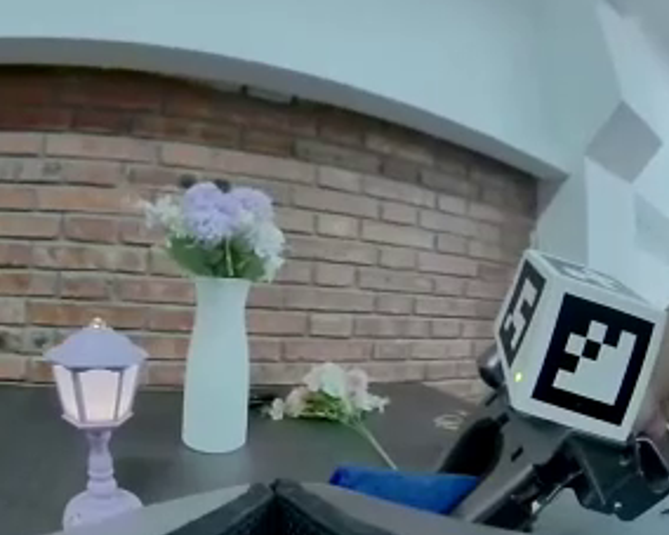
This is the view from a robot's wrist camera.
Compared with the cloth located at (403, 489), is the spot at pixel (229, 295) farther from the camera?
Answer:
Yes.
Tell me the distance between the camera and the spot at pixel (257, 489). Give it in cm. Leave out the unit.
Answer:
9.4
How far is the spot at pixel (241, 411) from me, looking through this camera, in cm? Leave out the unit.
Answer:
44.9
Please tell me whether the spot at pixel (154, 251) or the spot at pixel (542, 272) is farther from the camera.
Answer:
spot at pixel (154, 251)
